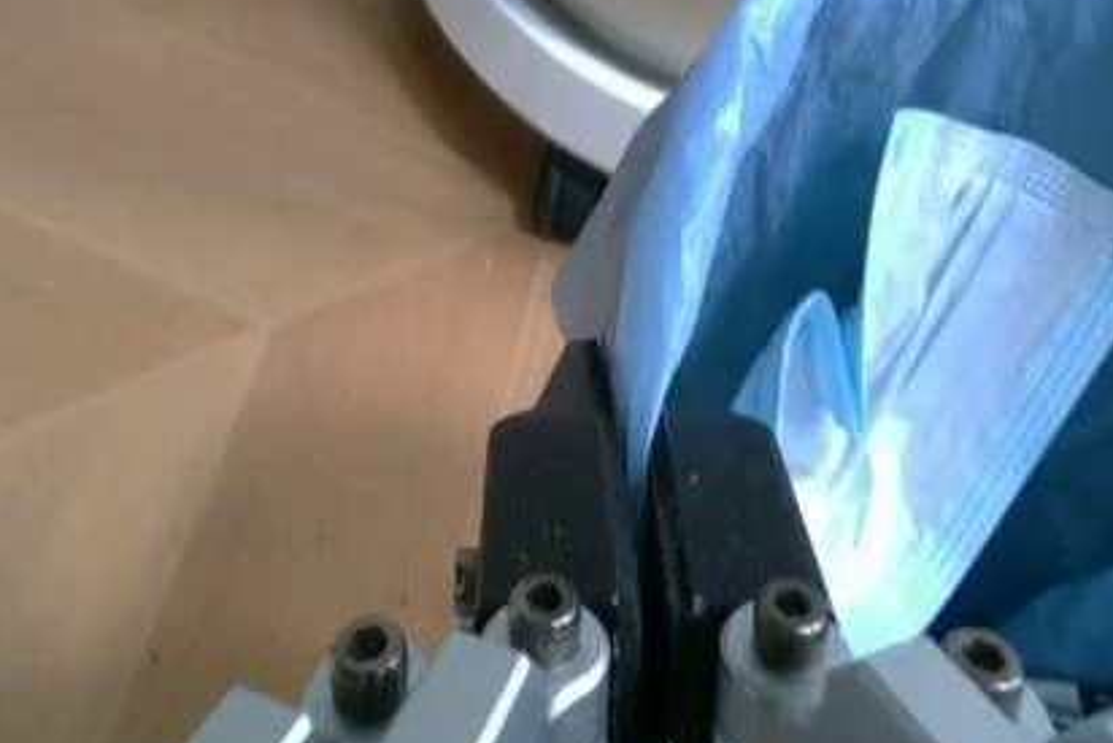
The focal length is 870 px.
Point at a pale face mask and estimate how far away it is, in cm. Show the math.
Pixel: (914, 409)
Opposite edges: (801, 304), (1039, 458)
Size in the image = sqrt((1039 - 801)^2 + (458 - 304)^2) = 283 px
Physical size: about 7.1 cm
Depth = focal length * physical size / size in the image = 870 * 7.1 / 283 = 21.8 cm
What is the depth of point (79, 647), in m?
0.410
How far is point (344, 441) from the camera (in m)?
0.485
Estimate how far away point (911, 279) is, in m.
0.209
